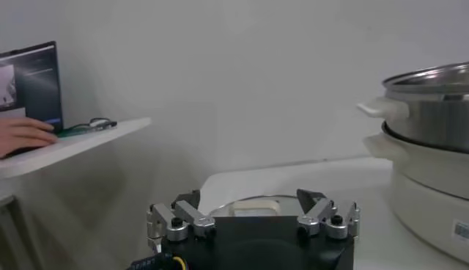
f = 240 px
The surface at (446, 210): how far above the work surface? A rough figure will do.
7 centimetres.
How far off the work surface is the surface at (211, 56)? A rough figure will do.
33 centimetres.
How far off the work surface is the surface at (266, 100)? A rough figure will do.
19 centimetres.
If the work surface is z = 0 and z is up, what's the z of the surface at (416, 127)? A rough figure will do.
17 centimetres.
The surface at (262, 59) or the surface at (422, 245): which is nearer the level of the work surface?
The surface at (422, 245).
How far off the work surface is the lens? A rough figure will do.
26 centimetres.
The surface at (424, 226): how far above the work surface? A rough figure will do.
3 centimetres.
